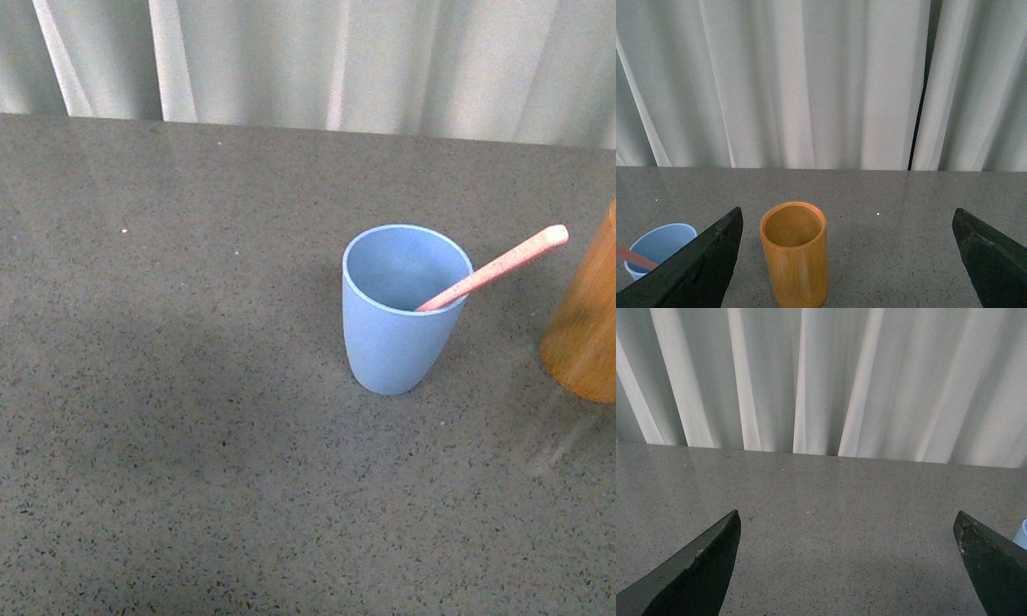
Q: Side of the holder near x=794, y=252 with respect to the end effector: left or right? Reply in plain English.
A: The answer is left.
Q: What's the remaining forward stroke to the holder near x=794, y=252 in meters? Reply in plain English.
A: 0.108 m more.
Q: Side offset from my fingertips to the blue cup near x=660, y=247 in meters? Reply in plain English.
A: From here, 0.222 m to the left.
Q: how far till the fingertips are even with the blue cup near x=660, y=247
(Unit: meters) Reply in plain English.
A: Estimated 0.153 m.
